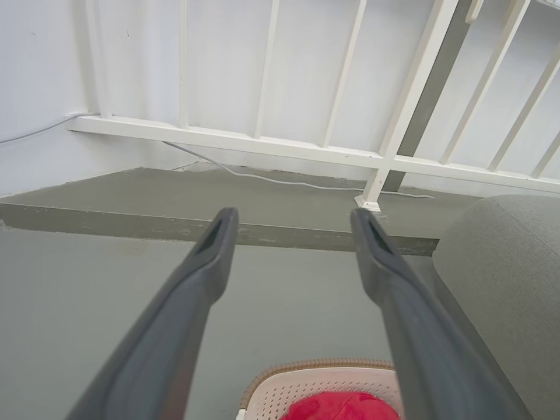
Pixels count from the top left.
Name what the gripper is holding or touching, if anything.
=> Nothing
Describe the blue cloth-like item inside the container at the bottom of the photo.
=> It's red, not blue.
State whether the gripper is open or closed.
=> The gripper is open.
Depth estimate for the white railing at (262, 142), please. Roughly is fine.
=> 77cm
